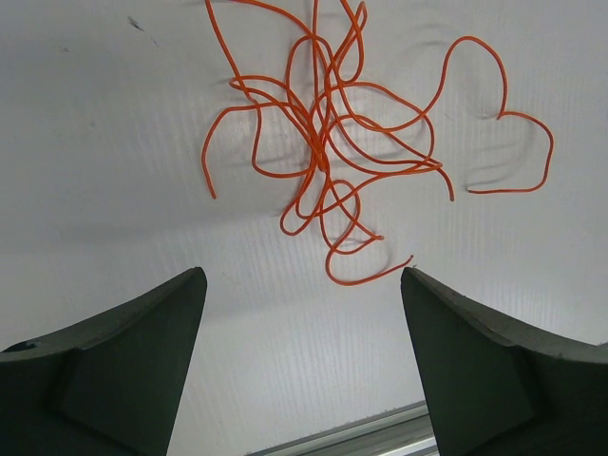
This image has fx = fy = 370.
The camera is 206 millimetres above the table.
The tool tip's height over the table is 73 millimetres.
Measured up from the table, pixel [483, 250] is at 0 millimetres.
